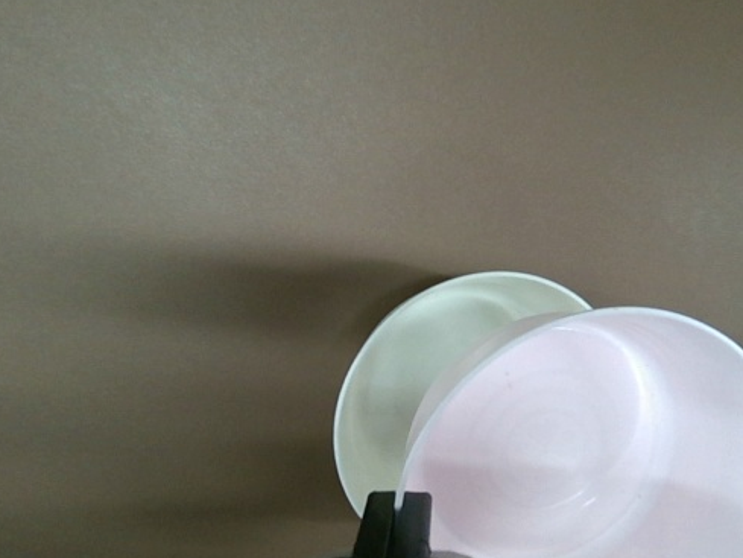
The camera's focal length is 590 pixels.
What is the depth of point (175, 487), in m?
0.25
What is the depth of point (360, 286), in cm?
24.9
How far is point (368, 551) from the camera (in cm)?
12.9
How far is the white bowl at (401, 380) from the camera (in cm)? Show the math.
Physical span ≈ 11.0 cm
Opposite edges: (335, 454), (527, 275)
Span in pixels = √((527 - 335)² + (454 - 275)²) = 262 px
Depth = focal length · physical span / span in pixels = 590 · 11.0 / 262 = 24.8 cm
